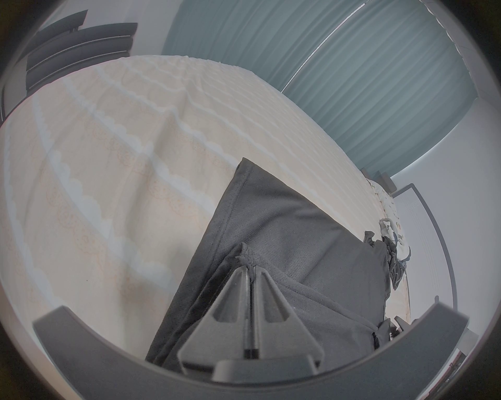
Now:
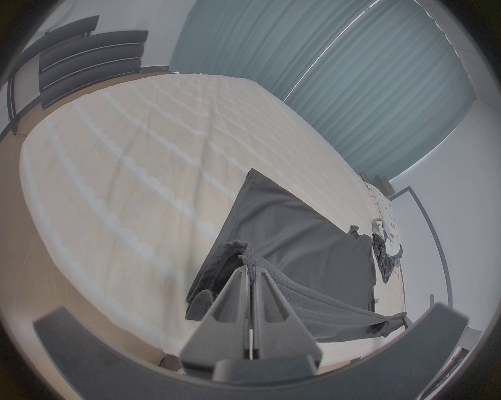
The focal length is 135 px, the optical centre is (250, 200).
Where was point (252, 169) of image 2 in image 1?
[244, 160]
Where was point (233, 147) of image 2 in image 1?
[217, 129]
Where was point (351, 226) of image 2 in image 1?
[366, 232]
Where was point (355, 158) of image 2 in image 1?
[356, 153]
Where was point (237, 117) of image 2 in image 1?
[225, 97]
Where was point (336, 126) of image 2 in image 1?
[337, 119]
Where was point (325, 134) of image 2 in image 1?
[325, 128]
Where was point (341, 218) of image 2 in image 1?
[355, 222]
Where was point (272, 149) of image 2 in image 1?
[273, 136]
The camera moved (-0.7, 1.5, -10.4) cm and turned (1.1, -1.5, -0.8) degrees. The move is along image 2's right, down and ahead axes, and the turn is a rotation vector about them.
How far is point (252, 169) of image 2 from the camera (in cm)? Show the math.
Match in image 1: (244, 160)
Lens distortion: small
With the camera's turn undone = (244, 160) rotated by (-1.1, 1.5, 0.8) degrees = (248, 163)
Shift in y = 163 − 169 = -6 px, too small to triangulate
Depth ≈ 27.9 cm
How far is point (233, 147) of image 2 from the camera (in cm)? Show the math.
Match in image 1: (217, 129)
Lens distortion: too large to triangulate
Depth ≈ 30.2 cm
